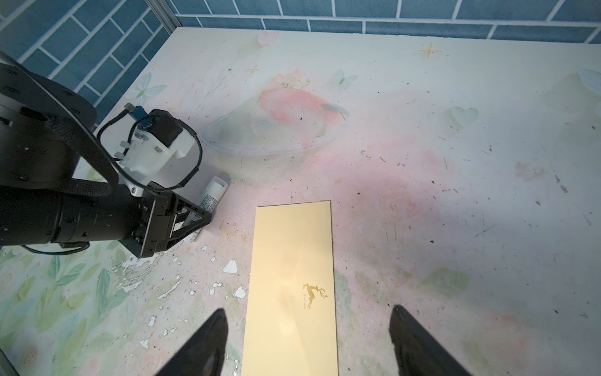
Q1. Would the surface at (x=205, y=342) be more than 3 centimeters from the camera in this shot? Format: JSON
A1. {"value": true}

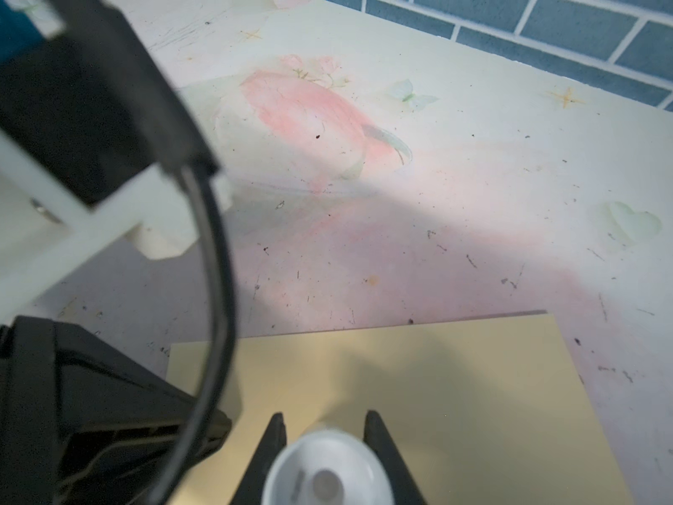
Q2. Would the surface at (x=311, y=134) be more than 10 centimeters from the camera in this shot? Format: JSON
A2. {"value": true}

